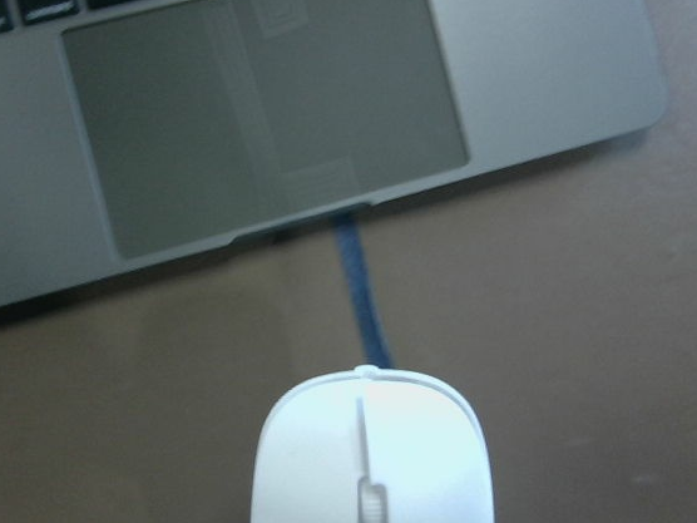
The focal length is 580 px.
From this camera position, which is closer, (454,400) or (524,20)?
(454,400)

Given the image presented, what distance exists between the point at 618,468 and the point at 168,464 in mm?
158

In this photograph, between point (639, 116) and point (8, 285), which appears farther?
point (639, 116)

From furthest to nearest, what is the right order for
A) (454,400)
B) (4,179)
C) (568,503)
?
(568,503), (4,179), (454,400)

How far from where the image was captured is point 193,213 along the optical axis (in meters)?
0.194

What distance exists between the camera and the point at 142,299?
198mm

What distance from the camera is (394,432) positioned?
0.122 meters

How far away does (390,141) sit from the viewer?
20.2 centimetres

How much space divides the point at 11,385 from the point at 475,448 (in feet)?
0.512

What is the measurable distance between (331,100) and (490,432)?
0.128m

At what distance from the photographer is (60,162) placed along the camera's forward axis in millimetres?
188

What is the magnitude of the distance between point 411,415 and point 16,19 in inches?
7.02

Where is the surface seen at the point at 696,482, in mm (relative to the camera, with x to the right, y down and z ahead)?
(126, 80, 213)

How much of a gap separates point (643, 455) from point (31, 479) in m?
0.214

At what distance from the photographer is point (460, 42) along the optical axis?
0.205m

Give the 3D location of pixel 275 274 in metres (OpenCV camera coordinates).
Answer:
(-0.026, 0.004, 0.204)

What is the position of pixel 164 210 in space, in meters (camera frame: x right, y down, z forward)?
(-0.061, -0.017, 0.193)

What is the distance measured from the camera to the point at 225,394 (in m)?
0.200

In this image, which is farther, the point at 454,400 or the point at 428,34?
the point at 428,34

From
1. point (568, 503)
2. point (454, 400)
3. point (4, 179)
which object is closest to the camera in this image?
point (454, 400)

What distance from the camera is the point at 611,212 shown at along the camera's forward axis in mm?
218

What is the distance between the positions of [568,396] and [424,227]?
0.260 ft

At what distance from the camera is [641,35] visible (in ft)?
0.700
